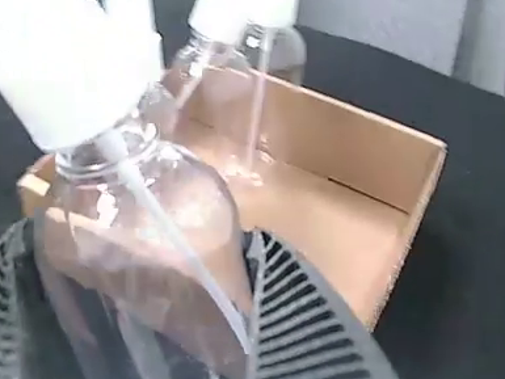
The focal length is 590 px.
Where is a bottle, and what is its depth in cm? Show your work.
Position in the image: (138, 252)
Edge pixels: (38, 264), (236, 212)
Size in pixels = √((236 - 38)² + (264 - 212)²) = 205 px
True size ≈ 4.0 cm
Depth = focal length × true size / size in pixels = 590 × 4.0 / 205 = 11.5 cm
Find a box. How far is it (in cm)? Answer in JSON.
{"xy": [352, 182], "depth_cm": 34.1}
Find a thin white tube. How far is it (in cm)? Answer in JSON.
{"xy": [112, 144], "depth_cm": 10.3}
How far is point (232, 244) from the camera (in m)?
0.12
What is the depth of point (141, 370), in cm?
11.9
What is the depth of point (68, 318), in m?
0.12
